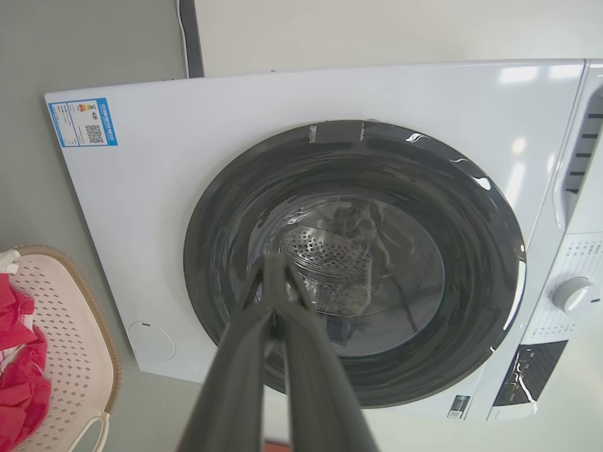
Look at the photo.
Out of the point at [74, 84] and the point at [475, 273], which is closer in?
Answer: point at [475, 273]
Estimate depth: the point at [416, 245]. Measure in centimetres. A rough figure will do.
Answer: 45
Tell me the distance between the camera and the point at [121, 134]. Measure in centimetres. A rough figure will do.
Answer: 44
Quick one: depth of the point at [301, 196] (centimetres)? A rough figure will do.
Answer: 44
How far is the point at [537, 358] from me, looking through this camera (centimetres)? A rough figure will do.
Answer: 48
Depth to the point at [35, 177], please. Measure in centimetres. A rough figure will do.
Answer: 44
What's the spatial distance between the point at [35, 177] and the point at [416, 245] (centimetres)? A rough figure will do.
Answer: 59
